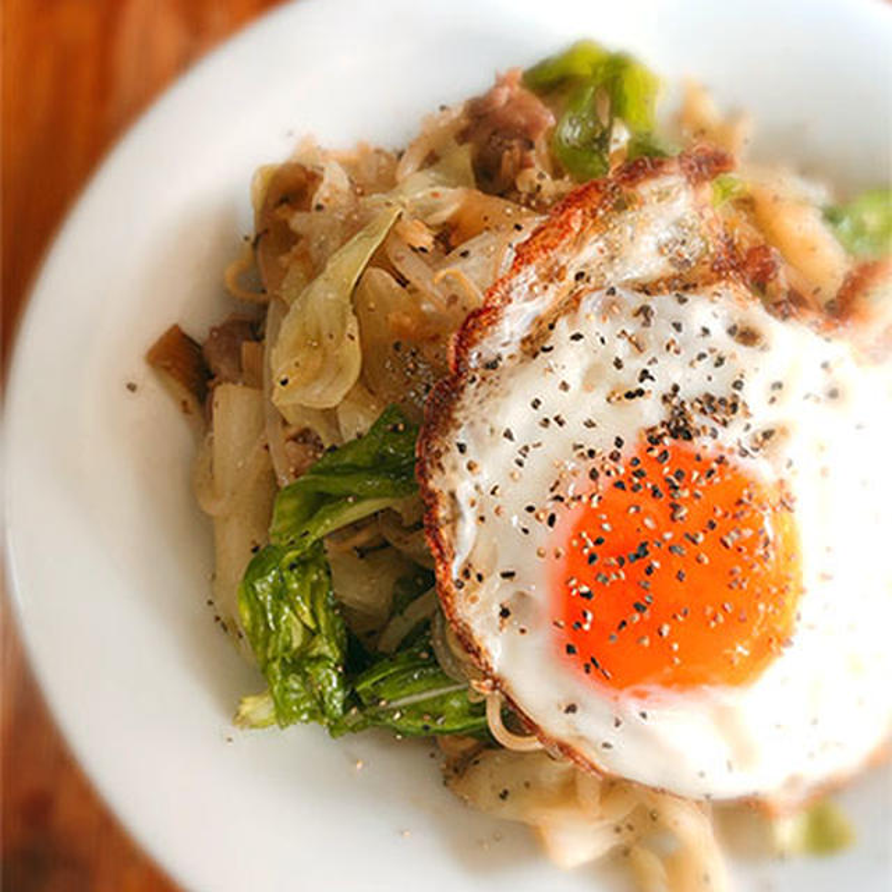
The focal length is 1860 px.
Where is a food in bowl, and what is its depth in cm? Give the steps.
Position in the image: (560, 466)
Edge pixels: (407, 152), (790, 842)
Span in pixels = √((790 − 407)² + (842 − 152)²) = 789 px
Real span ≈ 12.9 cm
Depth = focal length × real span / span in pixels = 1860 × 12.9 / 789 = 30.4 cm
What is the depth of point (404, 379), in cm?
31.5
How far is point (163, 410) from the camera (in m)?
0.33
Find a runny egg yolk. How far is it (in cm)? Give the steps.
Position in the image: (675, 572)
Edge pixels: (558, 639), (789, 508)
Span in pixels = √((789 − 558)² + (639 − 508)²) = 266 px
Real span ≈ 4.1 cm
Depth = focal length × real span / span in pixels = 1860 × 4.1 / 266 = 28.7 cm
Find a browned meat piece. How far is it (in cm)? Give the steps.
Position in the image: (505, 131)
Edge pixels: (489, 191), (519, 68)
Span in pixels = √((519 − 489)² + (191 − 68)²) = 127 px
Real span ≈ 2.2 cm
Depth = focal length × real span / span in pixels = 1860 × 2.2 / 127 = 32.2 cm
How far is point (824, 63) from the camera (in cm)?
33.4
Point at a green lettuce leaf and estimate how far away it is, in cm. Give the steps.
Position in the image: (317, 619)
Edge pixels: (331, 452), (353, 731)
Span in pixels = √((353 − 331)² + (731 − 452)²) = 280 px
Real span ≈ 4.8 cm
Depth = focal length × real span / span in pixels = 1860 × 4.8 / 280 = 31.9 cm
